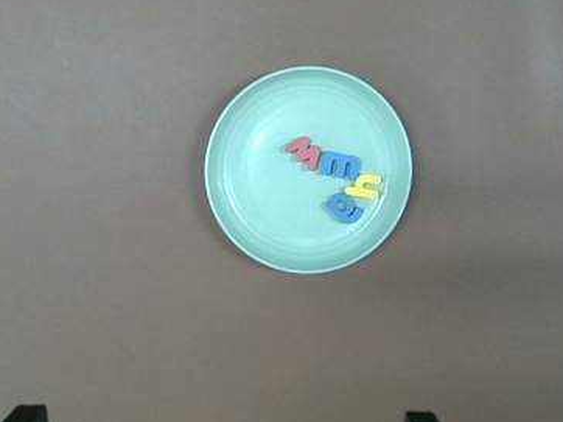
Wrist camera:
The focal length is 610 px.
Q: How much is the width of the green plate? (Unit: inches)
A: 7.9
